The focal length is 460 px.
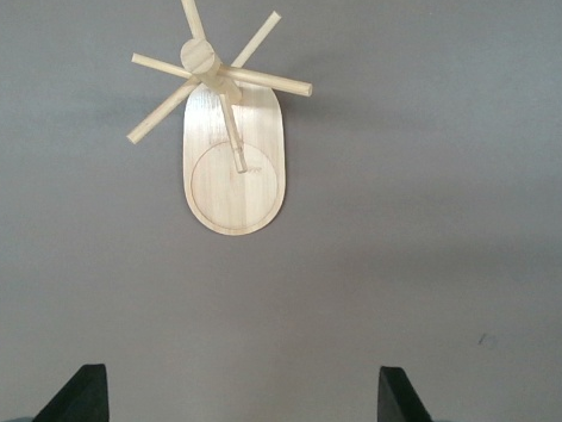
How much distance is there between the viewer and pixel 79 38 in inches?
23.86

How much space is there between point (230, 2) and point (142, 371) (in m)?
0.531

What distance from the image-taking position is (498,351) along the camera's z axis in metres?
0.677

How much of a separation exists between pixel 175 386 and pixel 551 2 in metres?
0.742

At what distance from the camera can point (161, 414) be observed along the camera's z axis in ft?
2.239

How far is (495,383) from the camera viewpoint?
683 millimetres

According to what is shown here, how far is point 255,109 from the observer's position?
0.614m

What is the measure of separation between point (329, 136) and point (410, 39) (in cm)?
16.4

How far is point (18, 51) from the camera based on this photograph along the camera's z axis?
60.6cm

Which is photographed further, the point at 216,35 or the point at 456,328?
the point at 456,328

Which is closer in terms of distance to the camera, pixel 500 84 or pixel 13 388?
pixel 500 84

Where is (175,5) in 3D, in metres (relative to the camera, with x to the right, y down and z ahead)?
(-0.138, -0.269, 0.604)

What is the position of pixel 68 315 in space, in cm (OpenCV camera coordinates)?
(-30.9, 15.1, 65.8)

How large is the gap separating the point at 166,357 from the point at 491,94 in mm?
586

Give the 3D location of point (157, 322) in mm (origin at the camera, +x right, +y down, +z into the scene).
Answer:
(-179, 162, 662)

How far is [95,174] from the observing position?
631 millimetres

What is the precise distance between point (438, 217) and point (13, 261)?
1.984 ft

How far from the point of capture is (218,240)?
646 millimetres

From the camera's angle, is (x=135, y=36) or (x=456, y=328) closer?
(x=135, y=36)

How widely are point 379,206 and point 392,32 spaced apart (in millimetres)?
231

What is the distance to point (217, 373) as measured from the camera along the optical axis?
67.4 centimetres
